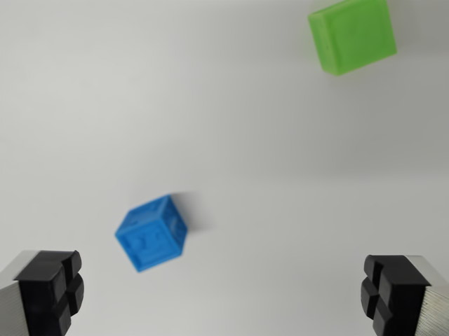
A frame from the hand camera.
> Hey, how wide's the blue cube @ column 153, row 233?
Roughly 7.1 centimetres
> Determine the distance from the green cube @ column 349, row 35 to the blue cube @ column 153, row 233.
Roughly 26.6 centimetres
